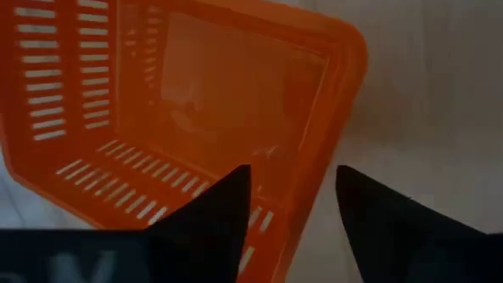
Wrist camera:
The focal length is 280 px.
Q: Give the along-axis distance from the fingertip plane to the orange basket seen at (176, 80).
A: Around 0.061 meters
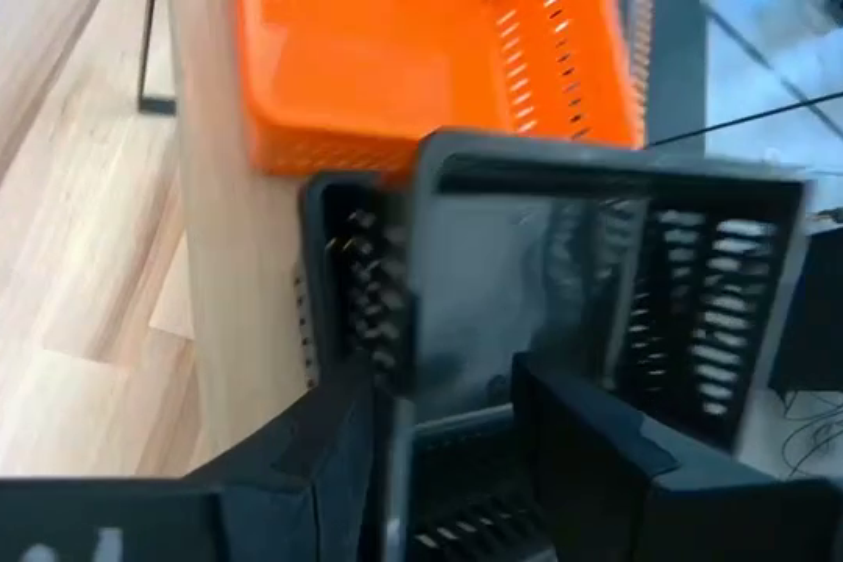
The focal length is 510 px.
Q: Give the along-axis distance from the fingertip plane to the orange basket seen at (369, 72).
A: Around 0.143 meters
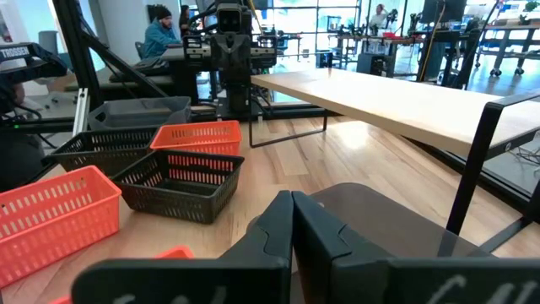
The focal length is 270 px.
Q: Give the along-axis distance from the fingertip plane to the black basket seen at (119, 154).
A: Around 0.323 meters
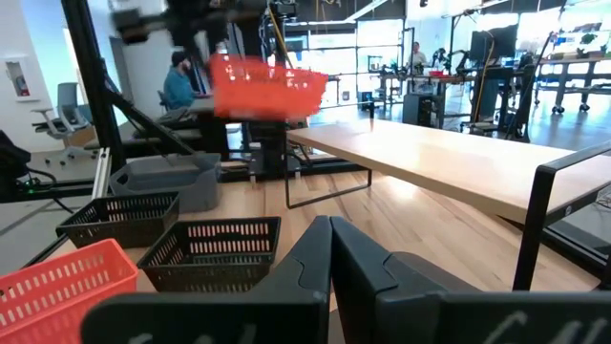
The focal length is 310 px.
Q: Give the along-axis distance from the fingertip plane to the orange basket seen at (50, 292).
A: Around 0.187 meters
